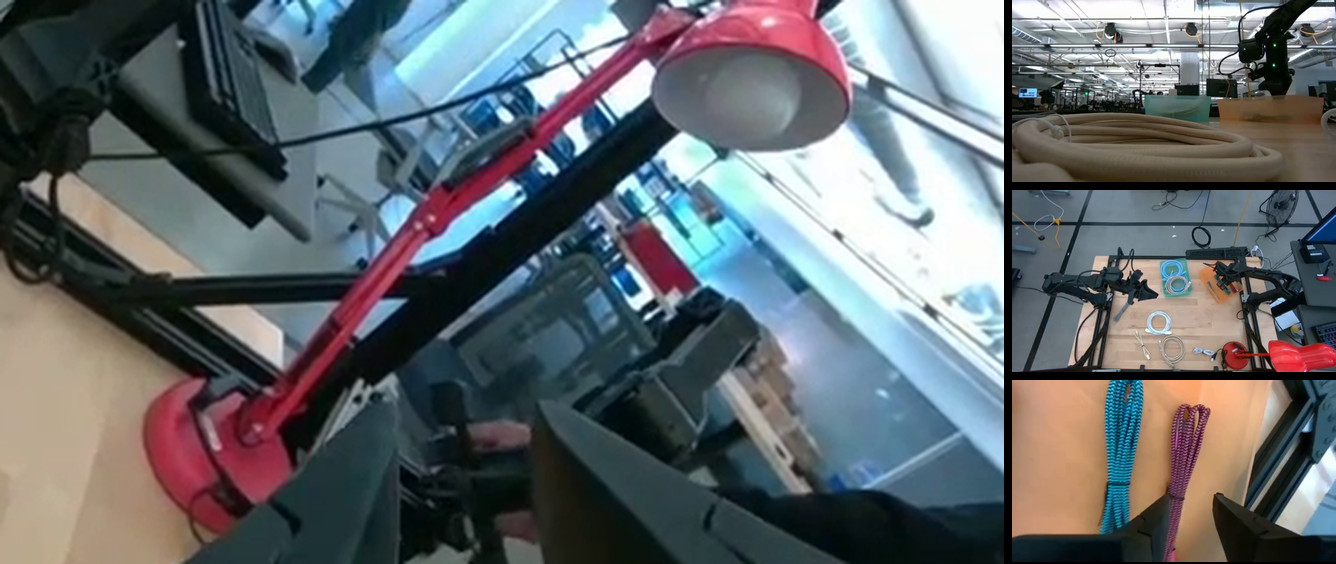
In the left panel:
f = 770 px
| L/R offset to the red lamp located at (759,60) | 21 centimetres to the right |
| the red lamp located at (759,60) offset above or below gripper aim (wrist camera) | 3 centimetres up |
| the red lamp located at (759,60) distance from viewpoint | 47 centimetres |
